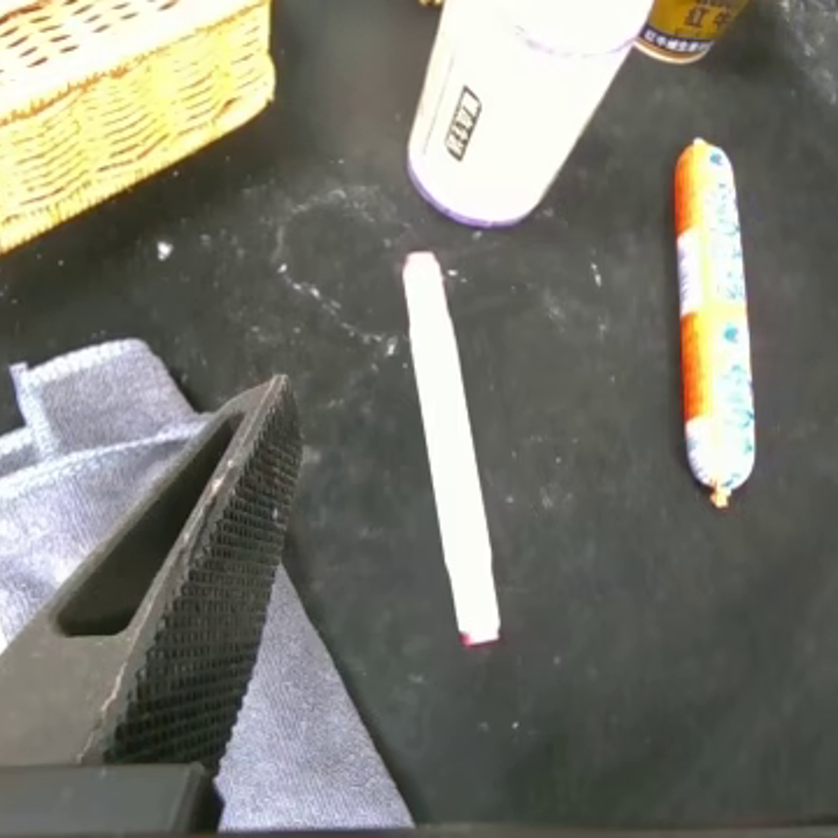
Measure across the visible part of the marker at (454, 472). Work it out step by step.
True span ≈ 15.6 cm
Endpoints: (419, 251), (482, 642)
Span in pixels = √((482 - 419)² + (642 - 251)²) = 396 px
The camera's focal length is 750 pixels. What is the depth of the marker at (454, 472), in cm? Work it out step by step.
Distance = focal length × true span / span in pixels = 750 × 15.6 / 396 = 29.5 cm
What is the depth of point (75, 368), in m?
0.236
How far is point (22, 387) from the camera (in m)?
0.232
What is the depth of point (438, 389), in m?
0.290
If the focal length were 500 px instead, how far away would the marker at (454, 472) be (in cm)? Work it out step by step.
Distance = focal length × true span / span in pixels = 500 × 15.6 / 396 = 19.7 cm
